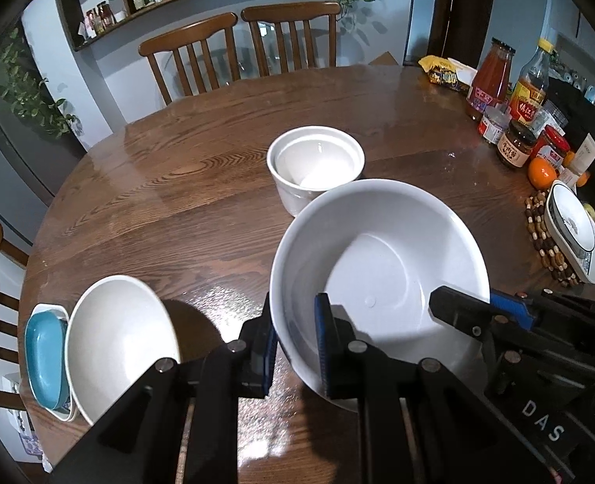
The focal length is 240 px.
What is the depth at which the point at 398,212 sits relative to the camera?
134 mm

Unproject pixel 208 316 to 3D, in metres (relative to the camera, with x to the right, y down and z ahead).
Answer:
(-0.080, 0.067, 0.197)

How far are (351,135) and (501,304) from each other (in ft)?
0.918

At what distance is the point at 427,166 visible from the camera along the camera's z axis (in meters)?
0.267

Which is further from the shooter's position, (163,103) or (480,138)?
(163,103)

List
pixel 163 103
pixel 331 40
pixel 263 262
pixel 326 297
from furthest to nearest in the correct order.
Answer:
pixel 163 103 > pixel 331 40 > pixel 263 262 > pixel 326 297

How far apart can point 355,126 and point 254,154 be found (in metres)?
0.150

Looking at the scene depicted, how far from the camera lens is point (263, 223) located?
24.0 centimetres

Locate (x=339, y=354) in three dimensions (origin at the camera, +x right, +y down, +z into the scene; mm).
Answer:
(15, 39, 76)

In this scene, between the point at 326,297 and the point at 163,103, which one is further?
the point at 163,103

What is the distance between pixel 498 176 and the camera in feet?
0.845

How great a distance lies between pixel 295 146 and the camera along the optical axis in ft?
0.714

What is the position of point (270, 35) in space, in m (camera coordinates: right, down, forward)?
(-0.130, -0.940, 0.790)

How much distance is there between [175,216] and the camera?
254 millimetres

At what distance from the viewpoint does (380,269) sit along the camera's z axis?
14.5 cm

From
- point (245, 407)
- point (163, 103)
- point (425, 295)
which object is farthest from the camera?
point (163, 103)

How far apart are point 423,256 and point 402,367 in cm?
8.8

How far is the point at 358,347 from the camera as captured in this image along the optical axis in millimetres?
77

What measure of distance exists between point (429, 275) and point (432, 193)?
15.4 centimetres

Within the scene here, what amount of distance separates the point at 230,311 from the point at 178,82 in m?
1.196

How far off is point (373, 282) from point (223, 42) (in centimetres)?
120.9

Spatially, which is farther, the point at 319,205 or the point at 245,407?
the point at 245,407

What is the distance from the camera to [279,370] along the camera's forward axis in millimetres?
172
